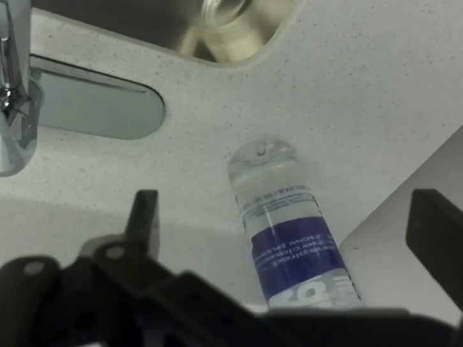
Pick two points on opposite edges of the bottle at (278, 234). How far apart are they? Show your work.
Actual span ~ 7.0 cm
Edges: (251, 247), (322, 216)
Apparent span = sqrt((322 - 251)**2 + (247 - 216)**2) = 77 px
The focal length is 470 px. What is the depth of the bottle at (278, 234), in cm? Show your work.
Depth = focal length * actual span / apparent span = 470 * 7.0 / 77 = 42.7 cm
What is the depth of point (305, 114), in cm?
45.6
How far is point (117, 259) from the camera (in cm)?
11.2
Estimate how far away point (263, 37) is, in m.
0.426
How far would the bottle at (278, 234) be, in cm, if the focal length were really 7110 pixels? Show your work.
Depth = focal length * actual span / apparent span = 7110 * 7.0 / 77 = 646.4 cm
